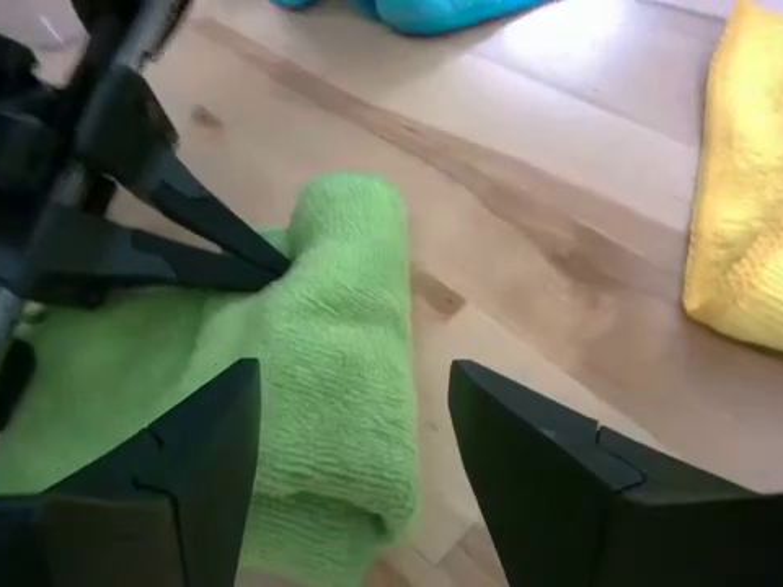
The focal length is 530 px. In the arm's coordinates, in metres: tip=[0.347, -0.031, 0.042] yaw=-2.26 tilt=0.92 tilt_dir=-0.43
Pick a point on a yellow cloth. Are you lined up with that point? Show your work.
Yellow cloth: pixel (765, 255)
Spot straight below the gripper: (396, 418)
Error right in the image ≈ 0.094 m
Error up in the image ≈ 0.036 m
Image right, in the arm's axes = (cos(yaw), sin(yaw)) = (cos(-2.26), sin(-2.26)) = (-0.636, -0.772)
Image up, in the arm's axes = (-sin(yaw), cos(yaw)) = (0.772, -0.636)
Move = error right × image right + error up × image up = 0.094 × (-0.636, -0.772) + 0.036 × (0.772, -0.636) = (-0.032, -0.095) m
Target = tip + move = (0.347, -0.031) + (-0.032, -0.095) = (0.315, -0.126) m
Length of the move = √((-0.032)² + (-0.095)²) = 0.100 m
Lined up (within 0.02 m)? 0.100 ≥ 0.02, so no
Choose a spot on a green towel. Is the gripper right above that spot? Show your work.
Green towel: pixel (131, 356)
Spot straight below the gripper: (396, 418)
Error right in the image ≈ -0.096 m
Error up in the image ≈ 0.035 m
Image right, in the arm's axes = (cos(yaw), sin(yaw)) = (cos(-2.26), sin(-2.26)) = (-0.636, -0.772)
Image up, in the arm's axes = (-sin(yaw), cos(yaw)) = (0.772, -0.636)
Move = error right × image right + error up × image up = -0.096 × (-0.636, -0.772) + 0.035 × (0.772, -0.636) = (0.088, 0.052) m
Target = tip + move = (0.347, -0.031) + (0.088, 0.052) = (0.435, 0.021) m
Length of the move = √(0.088² + 0.052²) = 0.102 m
Lined up (within 0.02 m)? 0.102 ≥ 0.02, so no
